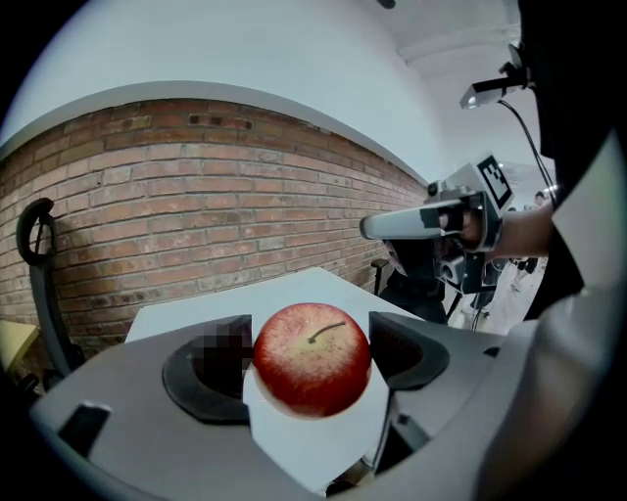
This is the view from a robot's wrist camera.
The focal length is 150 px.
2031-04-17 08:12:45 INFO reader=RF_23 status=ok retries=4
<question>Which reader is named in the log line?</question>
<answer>RF_23</answer>
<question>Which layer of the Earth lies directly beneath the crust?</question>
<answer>The mantle</answer>
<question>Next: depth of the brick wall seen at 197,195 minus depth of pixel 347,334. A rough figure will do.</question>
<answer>12 inches</answer>
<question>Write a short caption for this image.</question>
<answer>Gripper around fruit at a white table</answer>
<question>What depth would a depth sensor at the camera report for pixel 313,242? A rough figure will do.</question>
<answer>28 inches</answer>
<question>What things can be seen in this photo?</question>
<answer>A red apple between gripper jaws, a white table, a brick wall, and a hand holding another device.</answer>
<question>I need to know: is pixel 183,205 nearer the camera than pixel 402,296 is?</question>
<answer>yes</answer>
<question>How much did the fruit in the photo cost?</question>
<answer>The photo can't show what the fruit cost, so I can't tell.</answer>
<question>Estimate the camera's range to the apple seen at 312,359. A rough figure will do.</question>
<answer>2 inches</answer>
